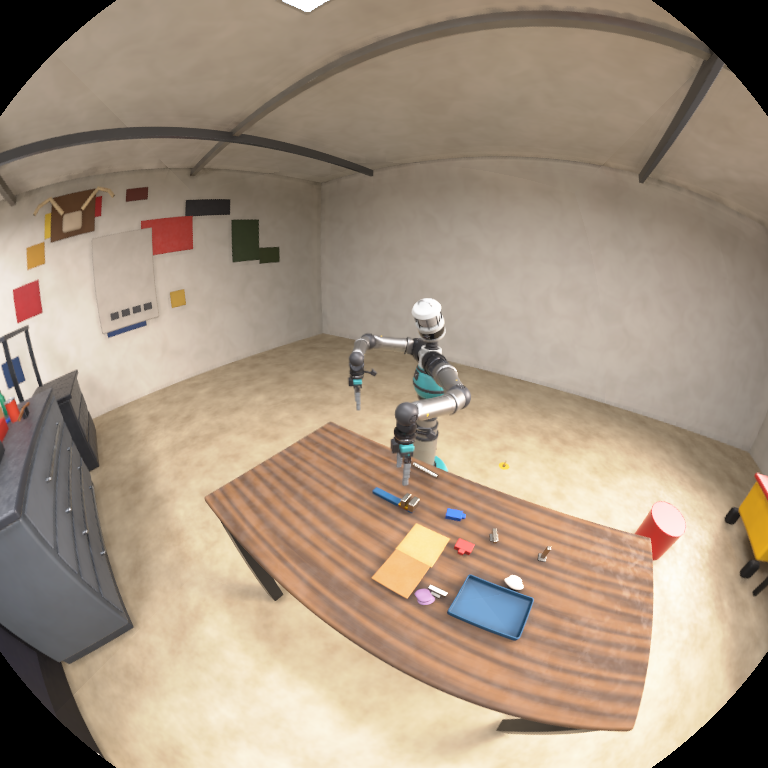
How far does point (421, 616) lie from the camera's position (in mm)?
519

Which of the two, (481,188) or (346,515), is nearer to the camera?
(346,515)

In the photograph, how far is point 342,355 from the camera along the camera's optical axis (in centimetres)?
481.4

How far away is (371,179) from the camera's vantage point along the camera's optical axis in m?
4.193

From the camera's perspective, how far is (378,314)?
16.970 ft

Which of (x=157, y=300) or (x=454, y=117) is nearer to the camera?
(x=454, y=117)

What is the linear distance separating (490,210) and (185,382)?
5.319m

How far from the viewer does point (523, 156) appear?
2.723m

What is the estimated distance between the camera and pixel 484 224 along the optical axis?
3506 mm

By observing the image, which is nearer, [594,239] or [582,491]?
[582,491]

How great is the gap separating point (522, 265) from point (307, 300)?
415.8cm

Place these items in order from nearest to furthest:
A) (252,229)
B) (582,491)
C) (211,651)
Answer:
(211,651) < (582,491) < (252,229)

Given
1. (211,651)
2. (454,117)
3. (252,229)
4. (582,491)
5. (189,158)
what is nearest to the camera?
(211,651)

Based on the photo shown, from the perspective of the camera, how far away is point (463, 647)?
0.430 meters

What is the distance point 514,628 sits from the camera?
0.451m

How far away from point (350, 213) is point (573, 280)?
4.070 meters

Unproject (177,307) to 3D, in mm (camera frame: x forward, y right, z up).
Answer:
(3385, -3144, 1165)

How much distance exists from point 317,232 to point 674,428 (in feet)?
24.109

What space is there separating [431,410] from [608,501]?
216.4cm

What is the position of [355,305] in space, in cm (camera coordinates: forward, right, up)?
(541.2, -56.3, 155.2)

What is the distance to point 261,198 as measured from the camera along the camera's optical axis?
3909 millimetres

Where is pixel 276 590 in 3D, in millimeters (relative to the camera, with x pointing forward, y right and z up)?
(1139, -570, -1094)

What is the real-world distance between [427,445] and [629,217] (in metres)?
3.979
